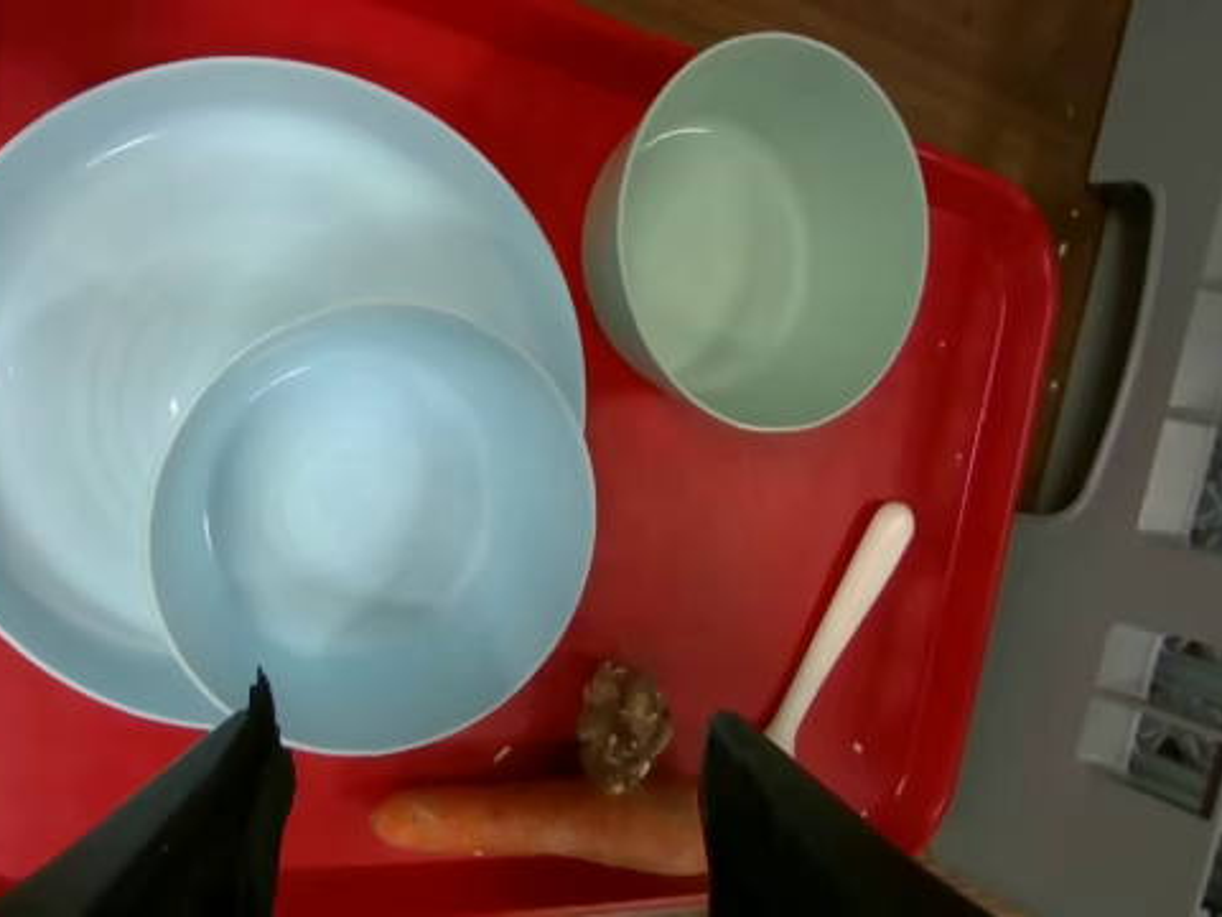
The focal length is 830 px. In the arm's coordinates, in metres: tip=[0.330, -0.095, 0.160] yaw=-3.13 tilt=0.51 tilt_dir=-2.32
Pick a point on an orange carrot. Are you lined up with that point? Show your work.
Orange carrot: pixel (535, 821)
Spot straight below the gripper: (288, 518)
Gap right in the picture ≈ 0.079 m
Gap up in the picture ≈ -0.105 m
Picture right, in the arm's axes = (cos(yaw), sin(yaw)) = (cos(-3.13), sin(-3.13)) = (-1.000, -0.012)
Picture up, in the arm's axes = (-sin(yaw), cos(yaw)) = (0.012, -1.000)
Move = gap right × picture right + gap up × picture up = 0.079 × (-1.000, -0.012) + (-0.105) × (0.012, -1.000) = (-0.080, 0.104) m
Goal = tip + move = (0.330, -0.095) + (-0.080, 0.104) = (0.250, 0.009) m
Distance to move = √((-0.080)² + 0.104²) = 0.131 m
Lined up (within 0.02 m)? 0.131 ≥ 0.02, so no
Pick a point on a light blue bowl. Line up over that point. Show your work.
Light blue bowl: pixel (372, 523)
Spot straight below the gripper: (288, 518)
Gap right in the picture ≈ 0.026 m
Gap up in the picture ≈ -0.003 m
Picture right, in the arm's axes = (cos(yaw), sin(yaw)) = (cos(-3.13), sin(-3.13)) = (-1.000, -0.012)
Picture up, in the arm's axes = (-sin(yaw), cos(yaw)) = (0.012, -1.000)
Move = gap right × picture right + gap up × picture up = 0.026 × (-1.000, -0.012) + (-0.003) × (0.012, -1.000) = (-0.026, 0.003) m
Goal = tip + move = (0.330, -0.095) + (-0.026, 0.003) = (0.304, -0.092) m
Distance to move = √((-0.026)² + 0.003²) = 0.026 m
Lined up to begin with (within 0.02 m)? 0.026 ≥ 0.02, so no
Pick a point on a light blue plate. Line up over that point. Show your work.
Light blue plate: pixel (62, 332)
Spot straight below the gripper: (288, 518)
Gap right in the picture ≈ -0.060 m
Gap up in the picture ≈ 0.054 m
Picture right, in the arm's axes = (cos(yaw), sin(yaw)) = (cos(-3.13), sin(-3.13)) = (-1.000, -0.012)
Picture up, in the arm's axes = (-sin(yaw), cos(yaw)) = (0.012, -1.000)
Move = gap right × picture right + gap up × picture up = -0.060 × (-1.000, -0.012) + 0.054 × (0.012, -1.000) = (0.061, -0.053) m
Goal = tip + move = (0.330, -0.095) + (0.061, -0.053) = (0.391, -0.148) m
Distance to move = √(0.061² + (-0.053)²) = 0.081 m
Lined up to begin with (within 0.02 m)? 0.081 ≥ 0.02, so no
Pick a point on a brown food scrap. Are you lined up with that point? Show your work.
Brown food scrap: pixel (627, 727)
Spot straight below the gripper: (288, 518)
Gap right in the picture ≈ 0.113 m
Gap up in the picture ≈ -0.077 m
Picture right, in the arm's axes = (cos(yaw), sin(yaw)) = (cos(-3.13), sin(-3.13)) = (-1.000, -0.012)
Picture up, in the arm's axes = (-sin(yaw), cos(yaw)) = (0.012, -1.000)
Move = gap right × picture right + gap up × picture up = 0.113 × (-1.000, -0.012) + (-0.077) × (0.012, -1.000) = (-0.114, 0.076) m
Goal = tip + move = (0.330, -0.095) + (-0.114, 0.076) = (0.216, -0.019) m
Distance to move = √((-0.114)² + 0.076²) = 0.137 m
Lined up (within 0.02 m)? 0.137 ≥ 0.02, so no
